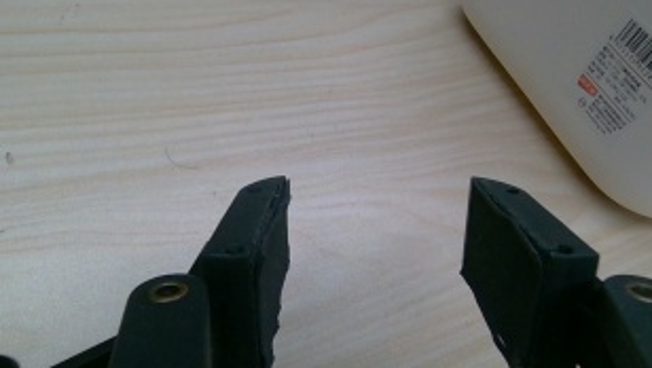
Out of point (553, 278) and point (331, 339), the one further from the camera is point (331, 339).
In camera coordinates, point (369, 142) has a depth of 19 cm.
The camera is separated from point (138, 172) by 16 cm.
The camera sees point (430, 178) at a depth of 18 cm.
